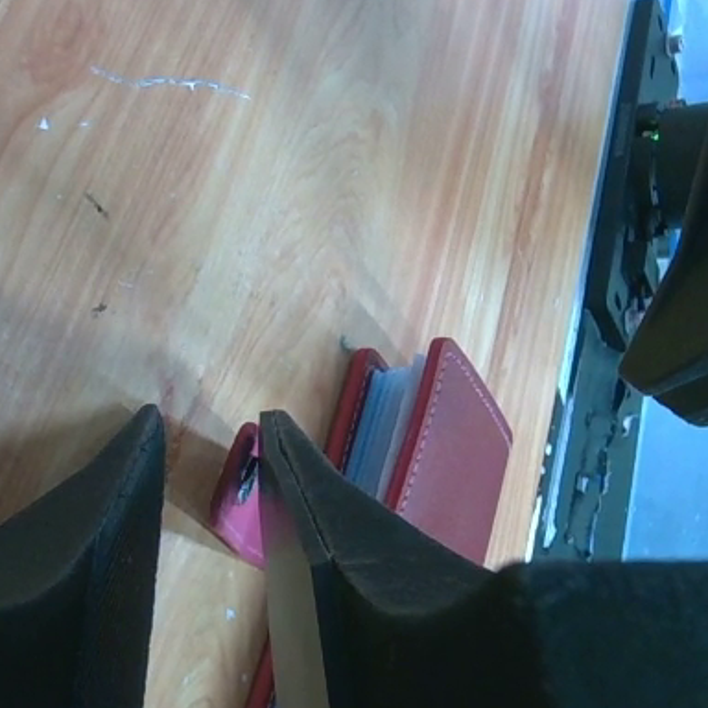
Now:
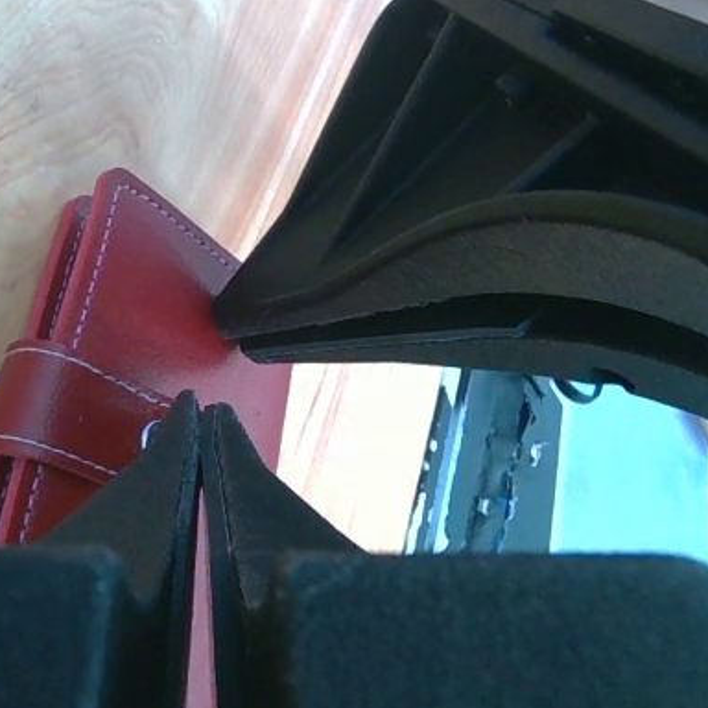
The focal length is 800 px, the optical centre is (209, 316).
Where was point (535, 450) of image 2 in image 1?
[627, 422]
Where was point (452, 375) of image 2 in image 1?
[565, 377]
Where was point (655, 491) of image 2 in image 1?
out of view
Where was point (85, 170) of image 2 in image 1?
[310, 342]
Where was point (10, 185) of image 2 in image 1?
[260, 388]
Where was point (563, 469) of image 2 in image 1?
[643, 420]
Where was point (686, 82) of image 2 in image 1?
out of view
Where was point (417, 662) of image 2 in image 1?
on the gripper
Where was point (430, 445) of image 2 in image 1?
[547, 451]
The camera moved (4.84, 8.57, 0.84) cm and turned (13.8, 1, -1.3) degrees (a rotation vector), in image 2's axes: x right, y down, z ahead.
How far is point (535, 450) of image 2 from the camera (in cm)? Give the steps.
Match in image 1: (627, 422)
Lens distortion: small
Corrected for the turn = (627, 422) rotated by (-13.8, -1, 1.3) degrees = (631, 637)
Shift in y = 637 - 450 = 187 px
Pixels from centre = 637 - 316 = 321 px
Depth = (focal length * move down - pixels from centre * move ahead) / shift = (800 * 8.57 - 321 * 0.84) / 187 = (6856 - 269.64) / 187 = 6586.36 / 187 = 35.2 cm
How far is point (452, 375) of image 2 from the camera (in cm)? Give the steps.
Match in image 1: (565, 377)
Lens distortion: small
Corrected for the turn = (565, 377) rotated by (-13.8, -1, 1.3) degrees = (562, 586)
Shift in y = 586 - 375 = 211 px
Pixels from centre = 586 - 316 = 270 px
Depth = (focal length * move down - pixels from centre * move ahead) / shift = (800 * 8.57 - 270 * 0.84) / 211 = (6856 - 226.8) / 211 = 6629.2 / 211 = 31.4 cm
